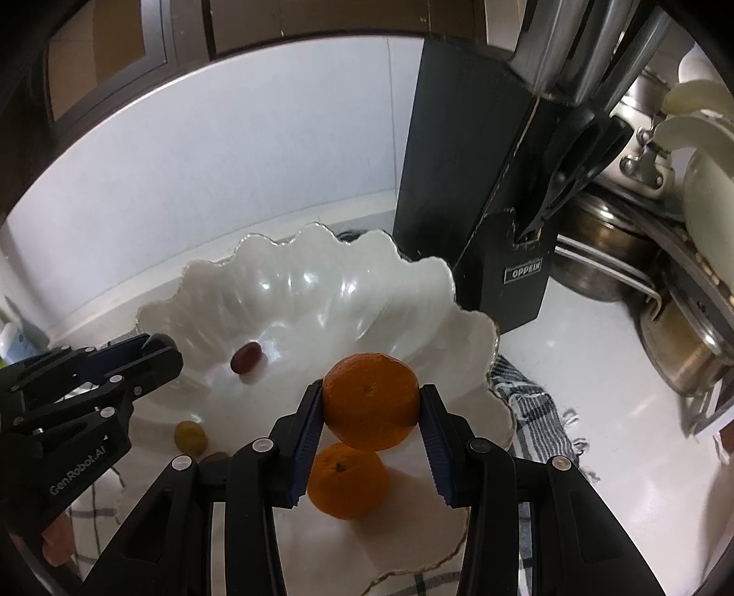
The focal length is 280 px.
From where this photo was taken, how far away is the black knife block @ (464, 193) (centimeters)? Tell me briefly.
I'd say 15.7 centimeters.
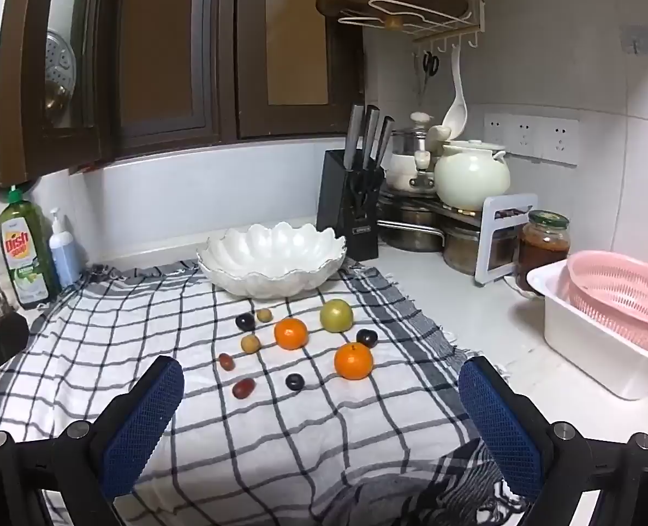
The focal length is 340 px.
From where this photo was taken, how far away is the surface at (497, 522) (centimeters)? Tell me briefly.
I'd say 19.1 centimeters.
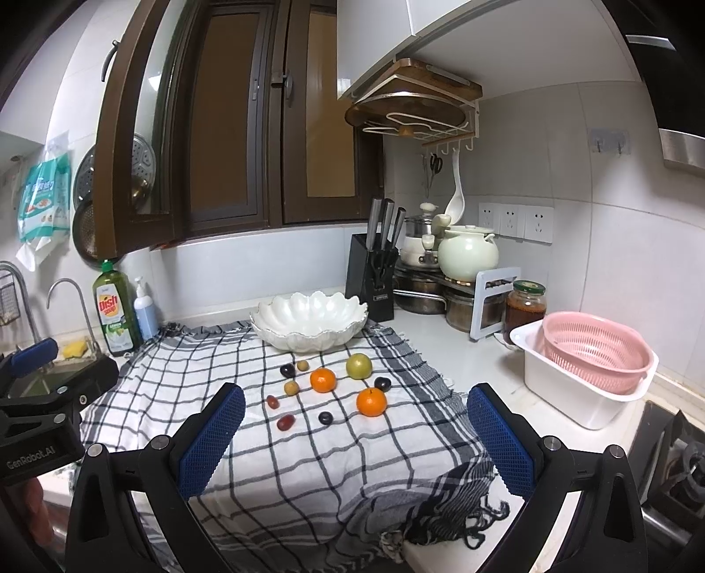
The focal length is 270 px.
From where this photo was taken, how far away is the checked cloth @ (247, 370) (centimeters)? Tell me briefly.
I'd say 50.8 centimeters.
